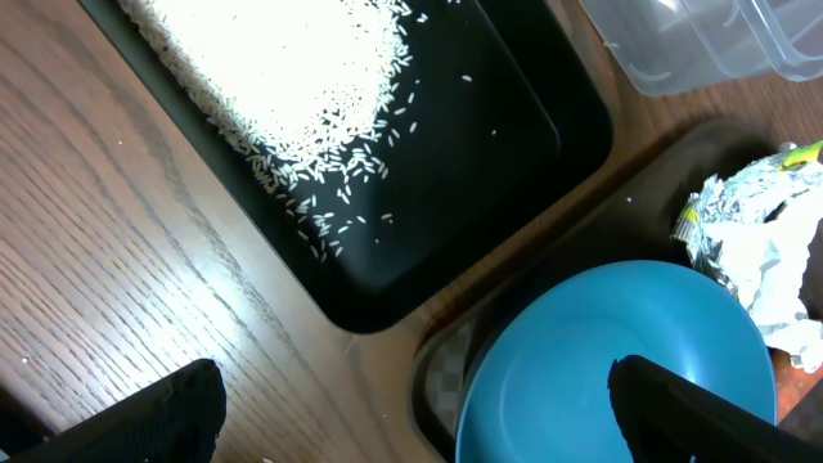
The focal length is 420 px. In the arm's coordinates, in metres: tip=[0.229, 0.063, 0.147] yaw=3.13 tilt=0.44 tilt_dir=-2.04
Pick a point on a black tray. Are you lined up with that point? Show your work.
Black tray: at (472, 181)
Where the gripper would land: (359, 271)
Error right in the image ≈ 0.068 m
Error up in the image ≈ 0.054 m
Image right, in the arm's axes = (cos(yaw), sin(yaw)) = (cos(3.13), sin(3.13)) = (-1.000, 0.012)
Image up, in the arm's axes = (-sin(yaw), cos(yaw)) = (-0.012, -1.000)
Move = error right × image right + error up × image up = 0.068 × (-1.000, 0.012) + 0.054 × (-0.012, -1.000) = (-0.069, -0.053) m
Target = tip + move = (0.229, 0.063) + (-0.069, -0.053) = (0.160, 0.010) m
Distance to move = √((-0.069)² + (-0.053)²) = 0.087 m
Lined up (within 0.02 m)? 0.087 ≥ 0.02, so no
